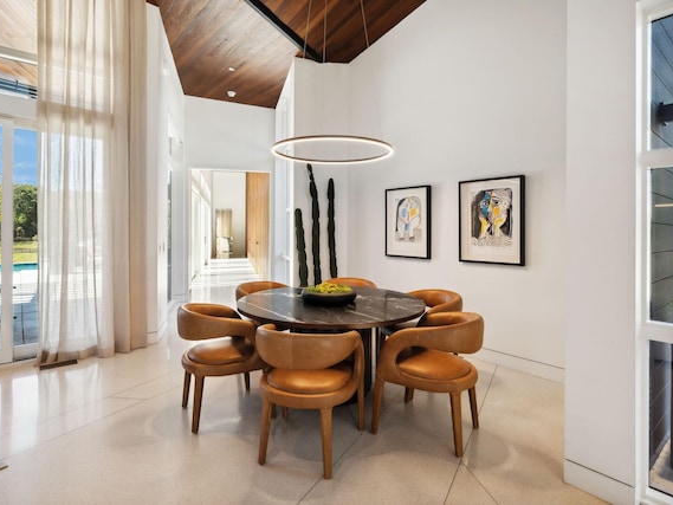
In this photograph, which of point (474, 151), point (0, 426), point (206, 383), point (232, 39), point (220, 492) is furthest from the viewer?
point (232, 39)

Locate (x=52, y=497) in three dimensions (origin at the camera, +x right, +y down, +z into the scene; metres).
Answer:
(-1.40, 1.21, 1.75)

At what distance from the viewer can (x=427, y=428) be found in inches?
98.0

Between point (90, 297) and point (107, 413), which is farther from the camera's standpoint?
point (90, 297)

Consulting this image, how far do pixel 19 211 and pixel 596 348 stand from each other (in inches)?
191

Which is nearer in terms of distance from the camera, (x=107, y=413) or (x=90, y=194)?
(x=107, y=413)

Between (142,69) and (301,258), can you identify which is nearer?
(142,69)

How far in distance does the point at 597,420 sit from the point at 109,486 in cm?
247

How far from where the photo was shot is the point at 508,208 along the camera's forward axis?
3609 millimetres

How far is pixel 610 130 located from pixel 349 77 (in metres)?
4.54

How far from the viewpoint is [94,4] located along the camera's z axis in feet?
12.0

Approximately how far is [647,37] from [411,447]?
2.43 meters

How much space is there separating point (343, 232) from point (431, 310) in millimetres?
2810

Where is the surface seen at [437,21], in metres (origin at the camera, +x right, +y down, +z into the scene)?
(1.16, -2.67, 4.26)

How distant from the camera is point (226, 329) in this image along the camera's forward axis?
2.42 m

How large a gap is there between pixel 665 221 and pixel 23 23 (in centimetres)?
535

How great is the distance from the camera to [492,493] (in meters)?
1.87

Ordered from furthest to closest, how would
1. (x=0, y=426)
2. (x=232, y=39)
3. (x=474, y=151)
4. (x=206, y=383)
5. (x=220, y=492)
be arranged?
(x=232, y=39), (x=474, y=151), (x=206, y=383), (x=0, y=426), (x=220, y=492)

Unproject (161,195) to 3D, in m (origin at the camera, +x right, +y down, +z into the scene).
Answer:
(-2.23, -0.72, 4.56)

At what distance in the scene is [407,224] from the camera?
182 inches

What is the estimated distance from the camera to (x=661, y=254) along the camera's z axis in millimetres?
1728

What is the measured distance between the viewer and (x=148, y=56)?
4128mm

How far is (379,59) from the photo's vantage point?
16.8 ft
